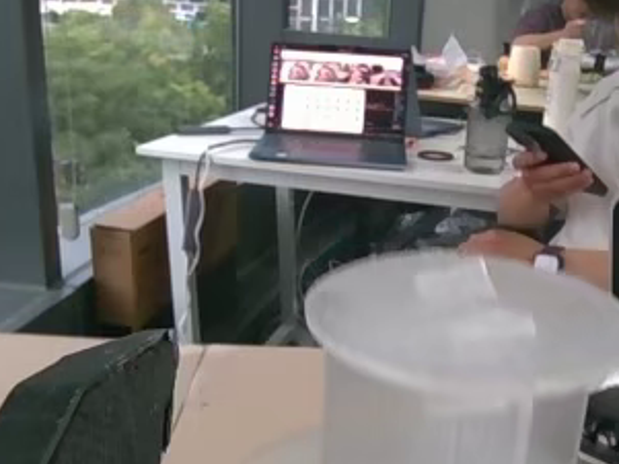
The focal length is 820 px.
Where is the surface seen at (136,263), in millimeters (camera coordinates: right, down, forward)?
(-304, 60, 1470)

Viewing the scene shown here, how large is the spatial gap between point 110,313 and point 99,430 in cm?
147.2

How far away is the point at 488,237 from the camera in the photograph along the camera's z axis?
104.1 cm

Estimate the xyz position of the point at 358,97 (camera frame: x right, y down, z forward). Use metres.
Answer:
(0.093, -0.247, 1.546)

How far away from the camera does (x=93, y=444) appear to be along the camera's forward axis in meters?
0.074

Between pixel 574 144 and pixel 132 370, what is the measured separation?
3.800ft

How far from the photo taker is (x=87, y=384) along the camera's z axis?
77mm

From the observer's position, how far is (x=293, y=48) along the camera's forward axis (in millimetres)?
1542

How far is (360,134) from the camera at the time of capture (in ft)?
5.089

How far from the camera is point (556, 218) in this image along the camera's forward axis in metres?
1.136

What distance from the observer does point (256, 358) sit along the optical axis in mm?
637

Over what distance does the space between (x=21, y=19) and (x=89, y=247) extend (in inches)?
17.54

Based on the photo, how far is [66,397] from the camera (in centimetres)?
7.5
